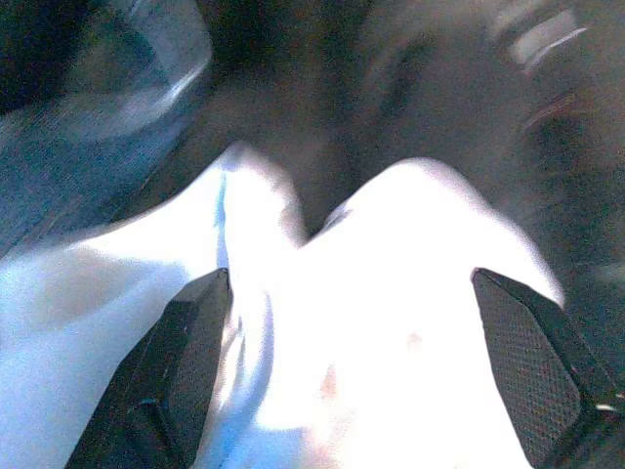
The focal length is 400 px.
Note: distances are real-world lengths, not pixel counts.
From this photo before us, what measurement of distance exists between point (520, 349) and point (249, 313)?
65 millimetres

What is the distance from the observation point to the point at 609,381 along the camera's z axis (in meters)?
0.067

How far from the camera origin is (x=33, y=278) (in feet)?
0.300

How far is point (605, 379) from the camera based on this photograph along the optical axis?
0.222 feet

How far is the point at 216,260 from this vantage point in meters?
0.111

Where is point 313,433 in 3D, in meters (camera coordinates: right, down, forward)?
(0.000, 0.049, 0.094)

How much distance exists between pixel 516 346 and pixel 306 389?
0.164 feet

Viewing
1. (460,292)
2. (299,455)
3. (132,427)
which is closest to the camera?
(132,427)

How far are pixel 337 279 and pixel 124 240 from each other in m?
0.059

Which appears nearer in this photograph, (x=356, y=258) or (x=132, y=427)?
(x=132, y=427)

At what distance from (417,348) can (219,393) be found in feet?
0.178

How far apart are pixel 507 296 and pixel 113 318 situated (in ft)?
0.307

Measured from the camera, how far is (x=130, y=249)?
106mm

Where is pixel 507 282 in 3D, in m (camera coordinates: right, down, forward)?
(0.047, 0.013, 0.096)

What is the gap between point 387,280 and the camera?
11.8 cm

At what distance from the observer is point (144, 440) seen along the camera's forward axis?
6.7 cm

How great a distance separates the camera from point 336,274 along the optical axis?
0.112m

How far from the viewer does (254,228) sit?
11.6 cm

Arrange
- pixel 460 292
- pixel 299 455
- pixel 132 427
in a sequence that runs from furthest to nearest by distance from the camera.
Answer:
pixel 460 292 → pixel 299 455 → pixel 132 427

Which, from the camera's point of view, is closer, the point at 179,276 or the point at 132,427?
the point at 132,427

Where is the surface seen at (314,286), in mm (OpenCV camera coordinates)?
(1, 16, 108)

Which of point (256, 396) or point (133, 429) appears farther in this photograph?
point (256, 396)

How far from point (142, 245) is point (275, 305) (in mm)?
40
